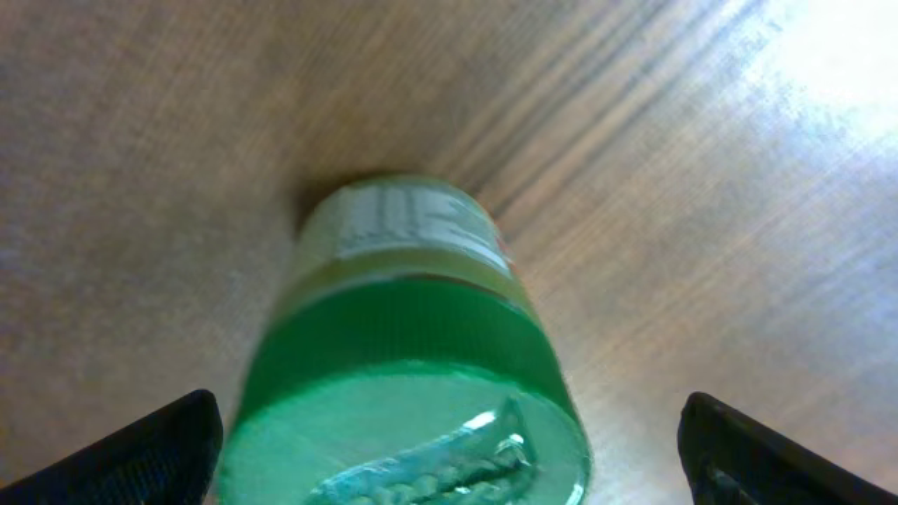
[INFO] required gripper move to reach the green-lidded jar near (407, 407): 0.5 centimetres to the left; 2.0 centimetres up; 1.9 centimetres back.
